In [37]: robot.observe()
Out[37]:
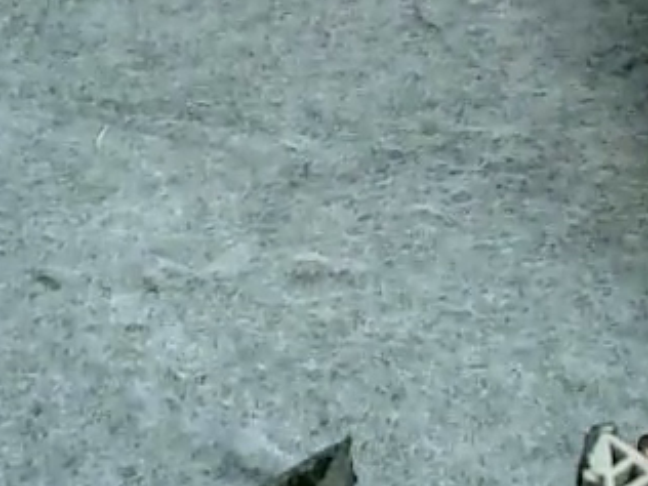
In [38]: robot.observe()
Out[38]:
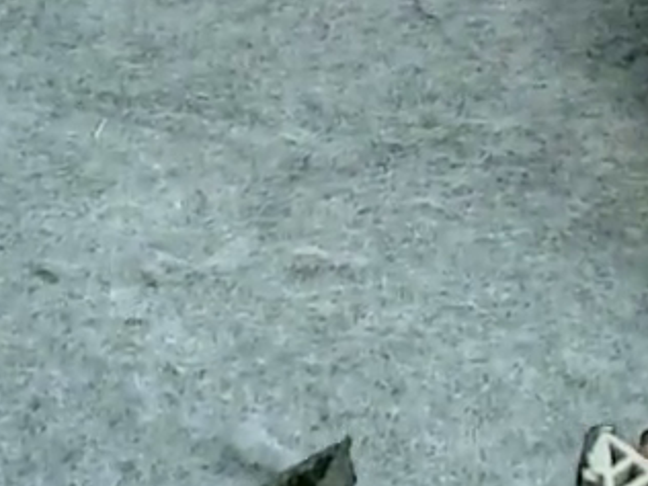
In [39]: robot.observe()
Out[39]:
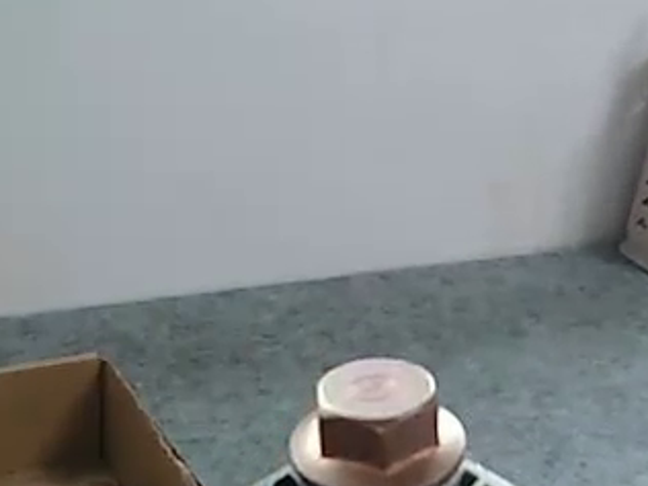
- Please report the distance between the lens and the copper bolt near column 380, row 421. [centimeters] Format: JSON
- {"answer_cm": 10.9}
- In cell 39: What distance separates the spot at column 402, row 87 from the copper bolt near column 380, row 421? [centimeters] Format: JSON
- {"answer_cm": 46.5}
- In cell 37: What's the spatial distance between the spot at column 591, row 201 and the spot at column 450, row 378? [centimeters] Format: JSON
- {"answer_cm": 5.3}
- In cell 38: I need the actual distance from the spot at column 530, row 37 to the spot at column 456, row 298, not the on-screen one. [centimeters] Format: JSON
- {"answer_cm": 7.3}
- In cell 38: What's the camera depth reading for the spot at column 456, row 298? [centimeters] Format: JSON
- {"answer_cm": 19.7}
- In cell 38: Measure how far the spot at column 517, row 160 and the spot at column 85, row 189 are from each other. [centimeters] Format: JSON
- {"answer_cm": 10.1}
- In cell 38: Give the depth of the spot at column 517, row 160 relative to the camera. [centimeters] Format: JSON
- {"answer_cm": 21.2}
